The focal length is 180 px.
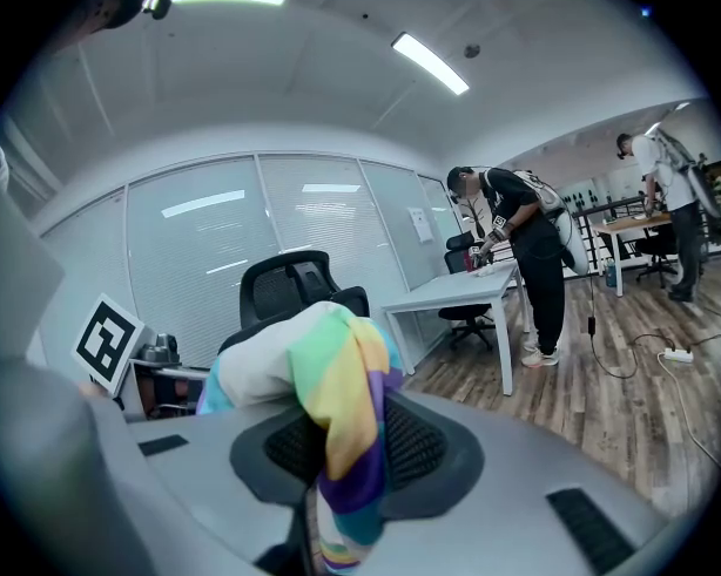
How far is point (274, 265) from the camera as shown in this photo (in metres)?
0.42

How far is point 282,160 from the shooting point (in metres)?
1.29

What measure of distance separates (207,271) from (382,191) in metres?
1.80

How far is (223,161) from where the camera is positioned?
102.4 cm

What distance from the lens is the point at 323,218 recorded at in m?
1.41

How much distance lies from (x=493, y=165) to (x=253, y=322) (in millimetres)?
3686

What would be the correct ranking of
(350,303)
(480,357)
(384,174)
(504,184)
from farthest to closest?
(384,174), (480,357), (504,184), (350,303)

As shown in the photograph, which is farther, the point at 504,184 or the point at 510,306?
the point at 510,306

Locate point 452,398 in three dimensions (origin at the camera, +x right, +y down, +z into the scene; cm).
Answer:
(65.9, 77.8, 104.7)

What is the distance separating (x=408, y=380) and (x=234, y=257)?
5.565ft

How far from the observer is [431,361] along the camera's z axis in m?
1.61

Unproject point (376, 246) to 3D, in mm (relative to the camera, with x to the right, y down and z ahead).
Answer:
(150, -390, 1661)

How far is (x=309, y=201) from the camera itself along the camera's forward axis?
1371mm

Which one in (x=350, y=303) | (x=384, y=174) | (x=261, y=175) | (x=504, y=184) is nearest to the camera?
(x=350, y=303)

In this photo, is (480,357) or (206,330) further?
(480,357)

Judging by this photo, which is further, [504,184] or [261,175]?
[261,175]

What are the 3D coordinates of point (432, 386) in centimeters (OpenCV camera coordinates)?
(58.7, 79.3, 125.8)

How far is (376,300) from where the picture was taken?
5.091 ft

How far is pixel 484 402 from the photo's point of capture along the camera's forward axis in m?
0.87

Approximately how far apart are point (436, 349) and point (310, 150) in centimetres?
240.2

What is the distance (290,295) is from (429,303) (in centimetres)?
95.4

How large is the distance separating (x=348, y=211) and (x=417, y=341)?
1445 millimetres

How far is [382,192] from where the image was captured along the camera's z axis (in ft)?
6.07
